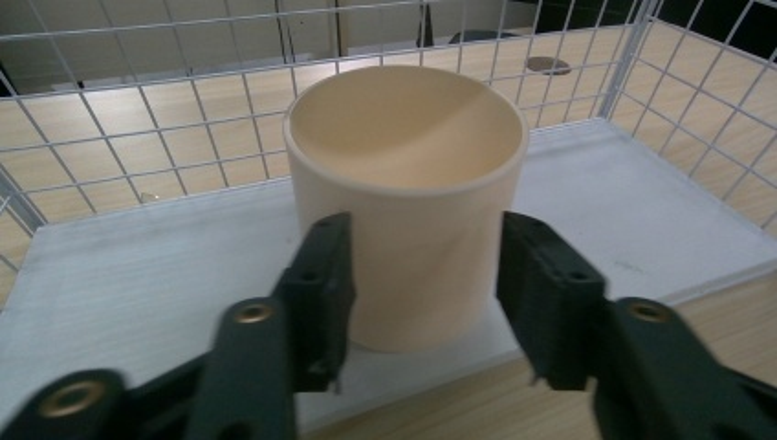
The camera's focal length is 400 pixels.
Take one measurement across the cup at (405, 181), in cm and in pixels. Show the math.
Actual size ≈ 12.4 cm
Endpoints: (405, 66), (405, 351)
Apparent size = 351 − 66 = 285 px
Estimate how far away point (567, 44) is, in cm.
47.9
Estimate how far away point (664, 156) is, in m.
0.309
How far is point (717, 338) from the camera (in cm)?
19.6
